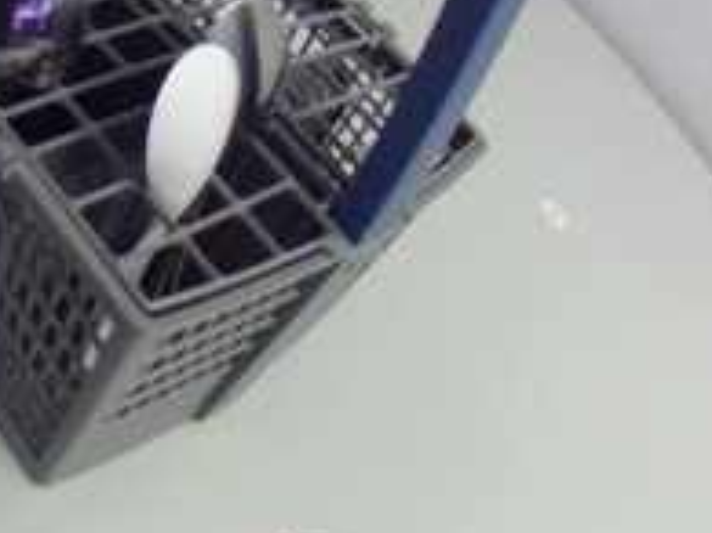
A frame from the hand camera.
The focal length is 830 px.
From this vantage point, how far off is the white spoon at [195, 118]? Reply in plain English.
The depth is 172 millimetres.
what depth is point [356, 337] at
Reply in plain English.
Close to 359 millimetres.
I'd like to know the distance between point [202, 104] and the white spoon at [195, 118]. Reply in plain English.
Just about 4 millimetres.
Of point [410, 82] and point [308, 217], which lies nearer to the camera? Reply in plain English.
point [410, 82]
